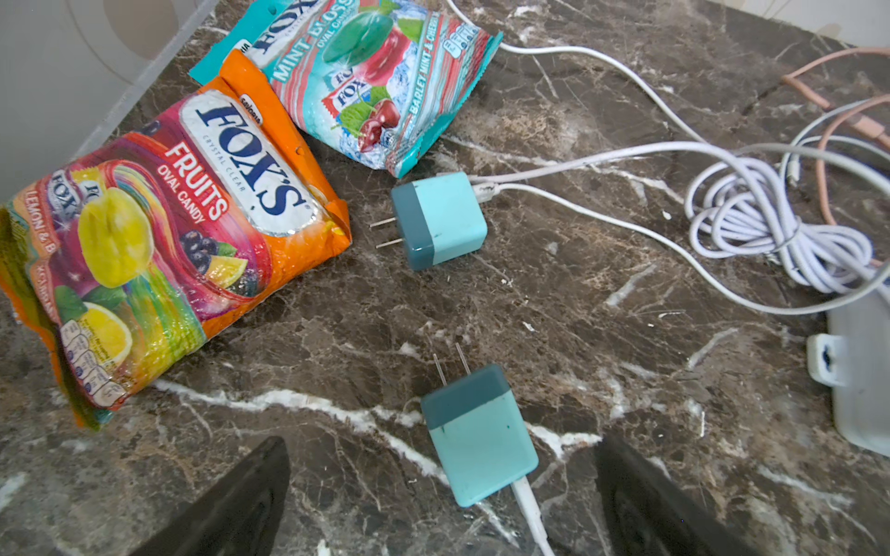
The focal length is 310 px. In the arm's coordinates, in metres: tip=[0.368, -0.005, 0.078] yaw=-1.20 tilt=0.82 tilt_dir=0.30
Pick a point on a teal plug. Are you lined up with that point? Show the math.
Teal plug: pixel (440, 221)
Where the gripper would land if lowered vertically: (431, 441)
Error right in the picture ≈ 0.005 m
Error up in the picture ≈ 0.099 m
Picture right, in the arm's axes = (cos(yaw), sin(yaw)) = (cos(-1.20), sin(-1.20)) = (0.362, -0.932)
Picture up, in the arm's axes = (-sin(yaw), cos(yaw)) = (0.932, 0.362)
Move = error right × picture right + error up × picture up = 0.005 × (0.362, -0.932) + 0.099 × (0.932, 0.362) = (0.094, 0.031) m
Goal = tip + move = (0.368, -0.005) + (0.094, 0.031) = (0.462, 0.026) m
Distance to move = √(0.094² + 0.031²) = 0.099 m
Lined up (within 0.02 m)? 0.099 ≥ 0.02, so no
